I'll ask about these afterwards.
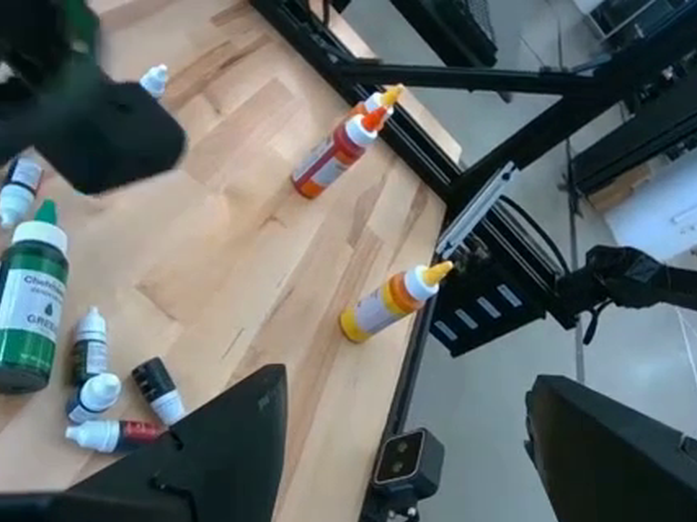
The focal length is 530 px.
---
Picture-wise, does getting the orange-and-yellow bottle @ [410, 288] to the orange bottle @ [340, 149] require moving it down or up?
up

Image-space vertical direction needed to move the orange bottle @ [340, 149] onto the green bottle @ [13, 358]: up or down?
down

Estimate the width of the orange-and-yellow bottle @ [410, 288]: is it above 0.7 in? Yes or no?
yes

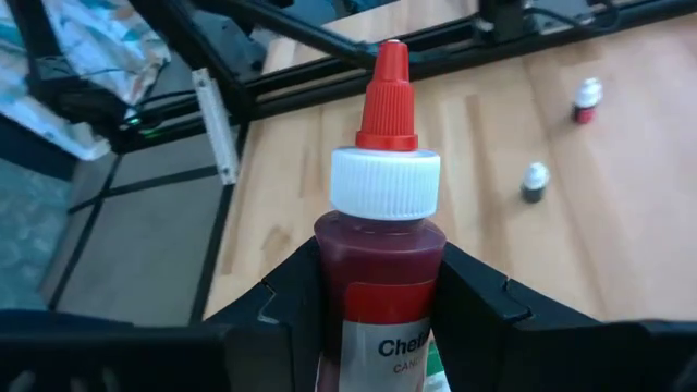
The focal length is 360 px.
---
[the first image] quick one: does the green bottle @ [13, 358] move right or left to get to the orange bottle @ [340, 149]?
right

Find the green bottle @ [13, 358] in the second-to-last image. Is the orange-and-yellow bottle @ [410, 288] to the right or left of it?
right

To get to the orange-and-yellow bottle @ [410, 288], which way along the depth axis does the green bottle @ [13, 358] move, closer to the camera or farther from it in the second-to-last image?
farther

